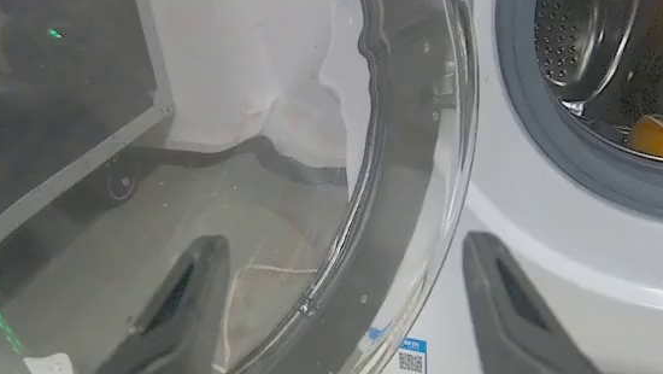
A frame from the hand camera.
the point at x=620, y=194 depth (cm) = 48.2
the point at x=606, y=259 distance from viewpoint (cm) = 51.3
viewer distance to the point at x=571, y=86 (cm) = 82.2
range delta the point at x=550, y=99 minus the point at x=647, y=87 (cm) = -32.2
